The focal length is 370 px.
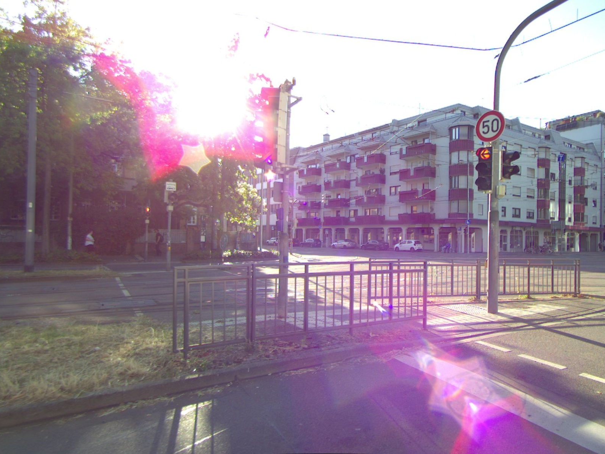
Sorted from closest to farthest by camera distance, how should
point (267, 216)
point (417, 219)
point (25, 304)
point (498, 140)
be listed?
1. point (498, 140)
2. point (25, 304)
3. point (417, 219)
4. point (267, 216)

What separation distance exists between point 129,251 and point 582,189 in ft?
217

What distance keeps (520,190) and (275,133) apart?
5278 centimetres

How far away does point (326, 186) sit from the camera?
60.8 m

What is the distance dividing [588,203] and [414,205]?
1368 inches

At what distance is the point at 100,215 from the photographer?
958 inches

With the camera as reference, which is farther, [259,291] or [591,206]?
[591,206]

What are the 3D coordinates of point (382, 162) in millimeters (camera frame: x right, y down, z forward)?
(11456, -8793, 52474)

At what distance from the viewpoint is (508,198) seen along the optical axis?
4767cm

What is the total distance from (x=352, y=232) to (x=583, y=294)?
54322mm

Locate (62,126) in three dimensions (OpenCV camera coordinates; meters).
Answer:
(-13.70, -5.54, 22.36)

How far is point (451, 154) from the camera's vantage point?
43.0 metres

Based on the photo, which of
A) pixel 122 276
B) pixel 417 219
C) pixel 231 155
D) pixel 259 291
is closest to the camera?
pixel 259 291

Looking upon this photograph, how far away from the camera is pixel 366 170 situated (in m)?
56.3

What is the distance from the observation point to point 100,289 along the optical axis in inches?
403

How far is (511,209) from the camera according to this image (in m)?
48.3

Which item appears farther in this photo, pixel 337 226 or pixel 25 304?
pixel 337 226

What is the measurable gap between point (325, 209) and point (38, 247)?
145 ft

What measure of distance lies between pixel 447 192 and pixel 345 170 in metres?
19.1

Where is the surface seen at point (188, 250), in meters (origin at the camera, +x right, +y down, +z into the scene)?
(-6.96, 1.38, 23.37)

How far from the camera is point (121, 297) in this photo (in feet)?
29.6

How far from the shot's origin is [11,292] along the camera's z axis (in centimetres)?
981

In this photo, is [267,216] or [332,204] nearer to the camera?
[332,204]
